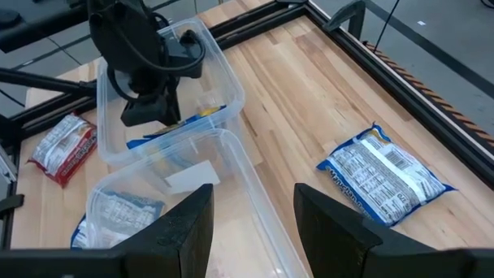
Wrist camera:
measured fingertip distance to the blue-and-white packet (centimetres) = 31.1
